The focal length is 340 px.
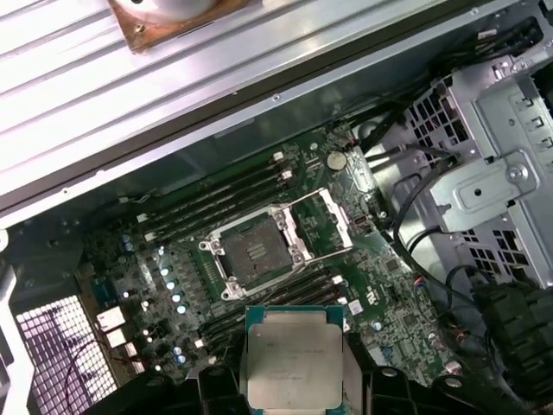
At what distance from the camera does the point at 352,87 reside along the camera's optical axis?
25.6 cm

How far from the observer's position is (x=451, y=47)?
28.6 cm

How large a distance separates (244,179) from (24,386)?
23.6cm

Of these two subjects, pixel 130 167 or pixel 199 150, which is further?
pixel 199 150

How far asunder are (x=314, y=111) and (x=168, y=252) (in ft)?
0.657

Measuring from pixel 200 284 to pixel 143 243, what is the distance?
72 millimetres

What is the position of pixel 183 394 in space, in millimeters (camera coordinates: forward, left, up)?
(104, 28, -56)

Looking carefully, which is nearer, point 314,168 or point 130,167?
point 130,167

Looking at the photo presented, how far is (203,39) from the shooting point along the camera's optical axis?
38.2 centimetres

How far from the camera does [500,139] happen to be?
0.918 ft

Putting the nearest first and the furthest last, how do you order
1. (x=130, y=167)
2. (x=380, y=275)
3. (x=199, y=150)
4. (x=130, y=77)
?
(x=130, y=167)
(x=199, y=150)
(x=380, y=275)
(x=130, y=77)

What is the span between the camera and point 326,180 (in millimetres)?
358

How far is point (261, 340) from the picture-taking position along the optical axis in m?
0.154

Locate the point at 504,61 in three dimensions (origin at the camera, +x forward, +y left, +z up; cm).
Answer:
(27.0, -18.2, 12.0)

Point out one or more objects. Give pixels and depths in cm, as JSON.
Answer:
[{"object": "cpu", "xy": [294, 358], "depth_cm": 15.3}]

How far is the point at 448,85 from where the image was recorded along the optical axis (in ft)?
0.940

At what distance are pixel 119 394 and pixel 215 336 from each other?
25.8 centimetres

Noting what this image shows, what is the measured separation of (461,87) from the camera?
283 millimetres
